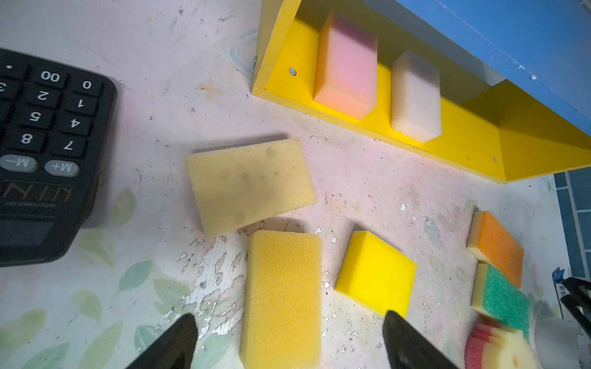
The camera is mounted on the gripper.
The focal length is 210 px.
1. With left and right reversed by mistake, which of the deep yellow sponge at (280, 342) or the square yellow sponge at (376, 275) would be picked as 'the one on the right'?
the deep yellow sponge
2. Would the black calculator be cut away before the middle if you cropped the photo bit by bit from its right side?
no
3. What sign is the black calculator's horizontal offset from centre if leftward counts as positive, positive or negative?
positive
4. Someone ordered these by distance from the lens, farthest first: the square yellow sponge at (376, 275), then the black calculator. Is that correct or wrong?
correct
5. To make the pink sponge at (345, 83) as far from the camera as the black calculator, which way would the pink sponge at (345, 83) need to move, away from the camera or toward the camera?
toward the camera
